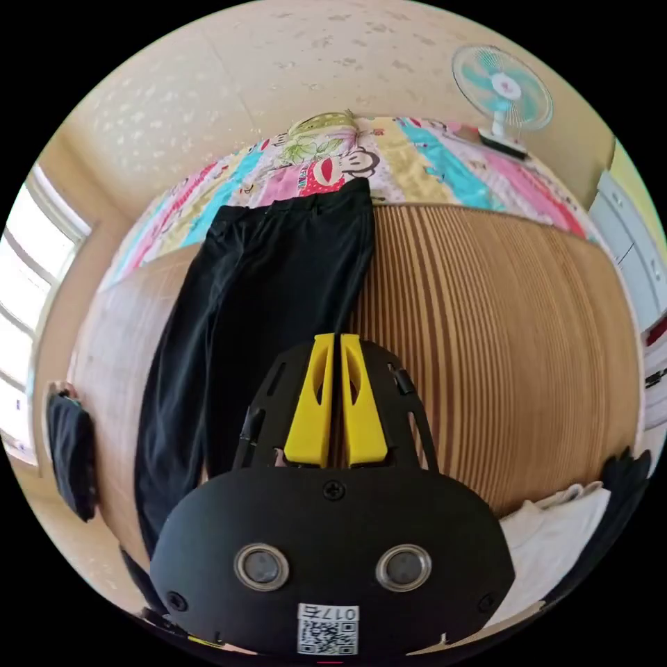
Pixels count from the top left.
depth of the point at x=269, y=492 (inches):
1.7
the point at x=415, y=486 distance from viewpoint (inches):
1.7
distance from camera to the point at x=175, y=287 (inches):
14.6
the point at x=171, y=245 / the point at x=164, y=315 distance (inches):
11.6
